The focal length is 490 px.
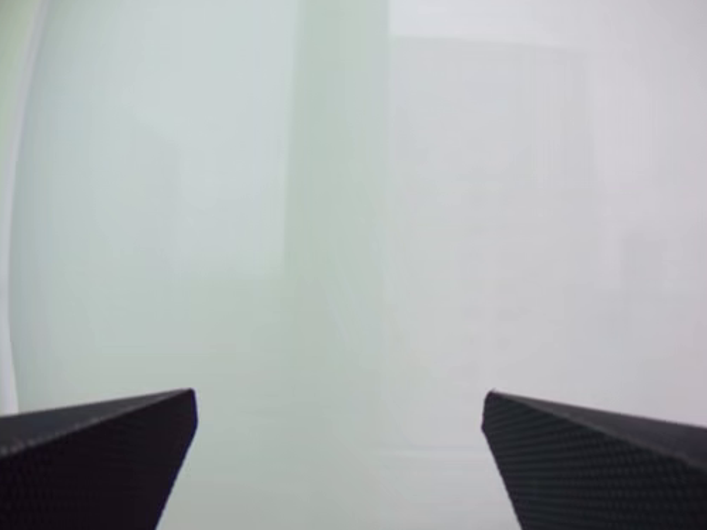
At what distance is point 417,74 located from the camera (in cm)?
59.7

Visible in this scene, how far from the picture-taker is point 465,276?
22.69 inches

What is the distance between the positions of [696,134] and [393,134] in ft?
1.428

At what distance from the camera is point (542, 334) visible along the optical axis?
1.844 ft

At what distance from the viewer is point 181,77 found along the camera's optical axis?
63.5 centimetres

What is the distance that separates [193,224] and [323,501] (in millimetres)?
402

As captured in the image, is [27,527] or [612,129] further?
[612,129]

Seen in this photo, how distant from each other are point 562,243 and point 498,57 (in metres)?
0.257

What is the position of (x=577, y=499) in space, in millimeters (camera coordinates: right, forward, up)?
(37, 68, -38)

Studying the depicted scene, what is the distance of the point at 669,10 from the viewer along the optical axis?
555mm

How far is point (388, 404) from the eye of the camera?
579mm

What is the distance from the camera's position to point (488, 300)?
1.877 feet

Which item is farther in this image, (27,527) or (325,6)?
(325,6)

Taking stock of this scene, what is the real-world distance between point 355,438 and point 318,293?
0.187 meters

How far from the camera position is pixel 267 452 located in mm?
592

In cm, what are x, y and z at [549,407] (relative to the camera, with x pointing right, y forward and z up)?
(3.6, 8.3, -2.6)

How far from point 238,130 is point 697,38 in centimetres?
70.2

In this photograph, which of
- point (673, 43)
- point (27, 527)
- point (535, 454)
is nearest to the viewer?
point (27, 527)

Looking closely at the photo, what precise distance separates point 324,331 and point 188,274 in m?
0.194

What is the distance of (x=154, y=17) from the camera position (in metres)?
0.649

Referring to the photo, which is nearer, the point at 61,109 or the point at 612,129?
the point at 612,129

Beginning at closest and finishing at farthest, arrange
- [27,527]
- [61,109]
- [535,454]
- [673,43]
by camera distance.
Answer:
[27,527] → [535,454] → [673,43] → [61,109]

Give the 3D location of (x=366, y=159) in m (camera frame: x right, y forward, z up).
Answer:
(0.017, 0.598, 0.132)
